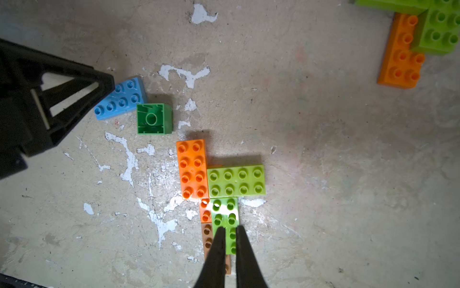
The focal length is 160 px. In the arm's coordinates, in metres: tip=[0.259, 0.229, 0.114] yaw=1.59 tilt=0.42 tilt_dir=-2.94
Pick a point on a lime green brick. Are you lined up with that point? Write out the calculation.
Lime green brick: pixel (236, 183)
Spot straight below the gripper: (236, 188)
Gap right in the image ≈ 0.001 m
Gap up in the image ≈ 0.005 m
Image right, in the arm's axes = (cos(yaw), sin(yaw)) = (cos(1.59), sin(1.59)) = (-0.019, 1.000)
Image up, in the arm's axes = (-sin(yaw), cos(yaw)) = (-1.000, -0.019)
Move = gap right * image right + gap up * image up = 0.001 * (-0.019, 1.000) + 0.005 * (-1.000, -0.019) = (-0.005, 0.001) m
Goal = tip + move = (0.259, 0.229) + (-0.005, 0.001) = (0.254, 0.230) m
Length of the move = sqrt((-0.005)^2 + 0.001^2) = 0.005 m
Lined up (within 0.02 m)? 0.005 < 0.02, so yes
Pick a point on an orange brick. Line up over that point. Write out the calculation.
Orange brick: pixel (192, 169)
Spot straight below the gripper: (236, 188)
Gap right in the image ≈ -0.050 m
Gap up in the image ≈ 0.018 m
Image right, in the arm's axes = (cos(yaw), sin(yaw)) = (cos(1.59), sin(1.59)) = (-0.019, 1.000)
Image up, in the arm's axes = (-sin(yaw), cos(yaw)) = (-1.000, -0.019)
Move = gap right * image right + gap up * image up = -0.050 * (-0.019, 1.000) + 0.018 * (-1.000, -0.019) = (-0.017, -0.050) m
Goal = tip + move = (0.259, 0.229) + (-0.017, -0.050) = (0.242, 0.179) m
Length of the move = sqrt((-0.017)^2 + (-0.050)^2) = 0.053 m
Lined up already (within 0.02 m)? 0.053 >= 0.02, so no
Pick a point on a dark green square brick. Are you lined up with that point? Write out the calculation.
Dark green square brick: pixel (154, 119)
Spot straight below the gripper: (236, 188)
Gap right in the image ≈ -0.095 m
Gap up in the image ≈ 0.071 m
Image right, in the arm's axes = (cos(yaw), sin(yaw)) = (cos(1.59), sin(1.59)) = (-0.019, 1.000)
Image up, in the arm's axes = (-sin(yaw), cos(yaw)) = (-1.000, -0.019)
Move = gap right * image right + gap up * image up = -0.095 * (-0.019, 1.000) + 0.071 * (-1.000, -0.019) = (-0.069, -0.096) m
Goal = tip + move = (0.259, 0.229) + (-0.069, -0.096) = (0.190, 0.133) m
Length of the move = sqrt((-0.069)^2 + (-0.096)^2) = 0.118 m
Lined up (within 0.02 m)? 0.118 >= 0.02, so no
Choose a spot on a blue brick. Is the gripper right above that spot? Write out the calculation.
Blue brick: pixel (121, 98)
Spot straight below the gripper: (236, 188)
Gap right in the image ≈ -0.134 m
Gap up in the image ≈ 0.094 m
Image right, in the arm's axes = (cos(yaw), sin(yaw)) = (cos(1.59), sin(1.59)) = (-0.019, 1.000)
Image up, in the arm's axes = (-sin(yaw), cos(yaw)) = (-1.000, -0.019)
Move = gap right * image right + gap up * image up = -0.134 * (-0.019, 1.000) + 0.094 * (-1.000, -0.019) = (-0.091, -0.136) m
Goal = tip + move = (0.259, 0.229) + (-0.091, -0.136) = (0.168, 0.093) m
Length of the move = sqrt((-0.091)^2 + (-0.136)^2) = 0.164 m
Lined up (within 0.02 m)? 0.164 >= 0.02, so no
